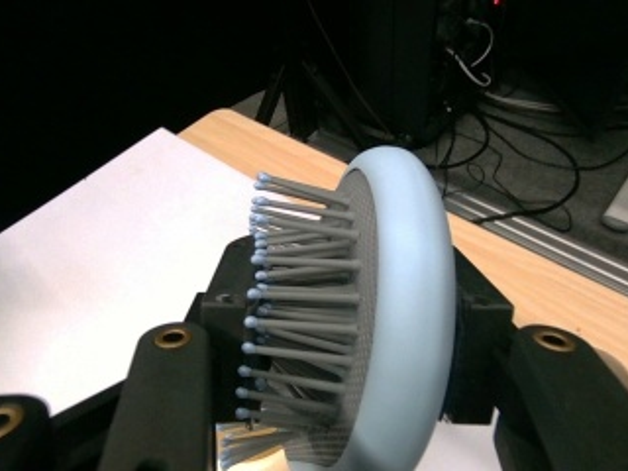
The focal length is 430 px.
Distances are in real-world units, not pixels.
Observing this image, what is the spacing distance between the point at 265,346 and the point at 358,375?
0.018 m

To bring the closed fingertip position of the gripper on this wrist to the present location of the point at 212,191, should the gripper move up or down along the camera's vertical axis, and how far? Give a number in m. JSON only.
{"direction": "up", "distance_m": 0.059}

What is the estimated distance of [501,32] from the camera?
1453mm

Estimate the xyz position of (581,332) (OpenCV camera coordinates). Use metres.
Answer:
(0.213, 0.078, 0.348)

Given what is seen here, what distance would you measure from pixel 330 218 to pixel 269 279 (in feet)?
0.065

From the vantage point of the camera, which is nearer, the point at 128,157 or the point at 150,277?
the point at 150,277

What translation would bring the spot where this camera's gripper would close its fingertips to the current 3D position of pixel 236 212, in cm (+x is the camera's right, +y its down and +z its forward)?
(-8.7, -3.3, 34.2)

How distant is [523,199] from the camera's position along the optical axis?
131.1 centimetres

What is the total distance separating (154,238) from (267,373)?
0.400 metres

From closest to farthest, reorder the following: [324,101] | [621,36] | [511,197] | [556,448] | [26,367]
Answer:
[556,448], [26,367], [621,36], [511,197], [324,101]

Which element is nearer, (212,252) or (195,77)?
(212,252)

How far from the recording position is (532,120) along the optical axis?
1527 millimetres

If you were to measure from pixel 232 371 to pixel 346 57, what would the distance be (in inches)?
55.94

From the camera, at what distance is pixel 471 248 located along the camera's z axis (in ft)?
1.358

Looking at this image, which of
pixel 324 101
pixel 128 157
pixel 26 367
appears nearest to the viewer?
pixel 26 367

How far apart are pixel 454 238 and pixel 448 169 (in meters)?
1.068

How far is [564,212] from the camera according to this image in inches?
49.68

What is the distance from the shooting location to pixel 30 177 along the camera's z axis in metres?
1.018

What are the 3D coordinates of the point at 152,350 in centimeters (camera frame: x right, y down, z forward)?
(-2.6, 1.8, 6.6)

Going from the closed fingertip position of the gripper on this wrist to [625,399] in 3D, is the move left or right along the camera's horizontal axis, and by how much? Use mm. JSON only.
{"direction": "right", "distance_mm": 38}

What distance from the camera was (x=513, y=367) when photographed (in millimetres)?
69

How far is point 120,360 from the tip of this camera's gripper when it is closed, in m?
0.313

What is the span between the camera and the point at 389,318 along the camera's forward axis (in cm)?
6.9

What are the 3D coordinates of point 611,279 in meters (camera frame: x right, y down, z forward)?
(0.748, 0.112, 1.105)

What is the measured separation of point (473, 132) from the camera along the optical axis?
5.023ft

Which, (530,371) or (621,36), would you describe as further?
(621,36)

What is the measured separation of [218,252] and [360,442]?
368 mm
